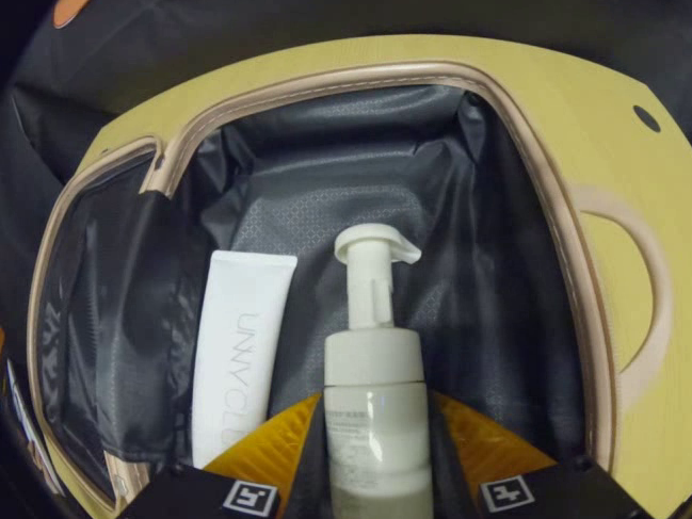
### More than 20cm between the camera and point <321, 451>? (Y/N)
N

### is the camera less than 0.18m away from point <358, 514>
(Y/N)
Y

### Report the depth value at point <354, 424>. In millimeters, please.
107mm

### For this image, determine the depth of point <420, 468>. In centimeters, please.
9.9cm

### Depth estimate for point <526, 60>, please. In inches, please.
14.0in

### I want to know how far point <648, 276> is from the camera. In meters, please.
0.215m

